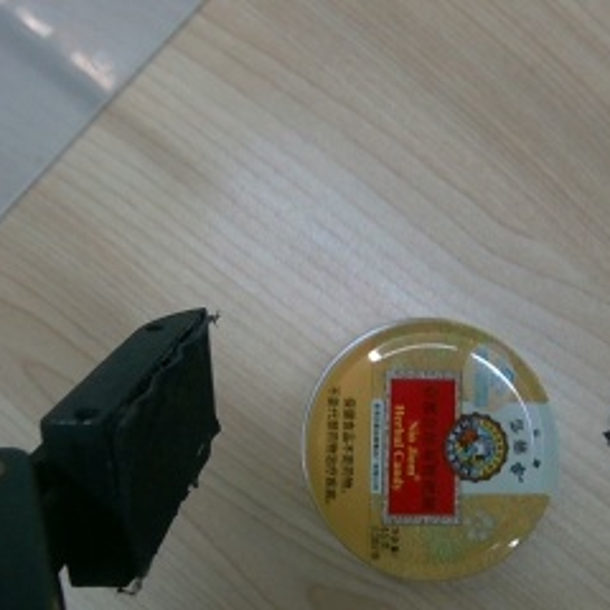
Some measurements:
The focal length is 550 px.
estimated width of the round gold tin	68 mm
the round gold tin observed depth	148 mm
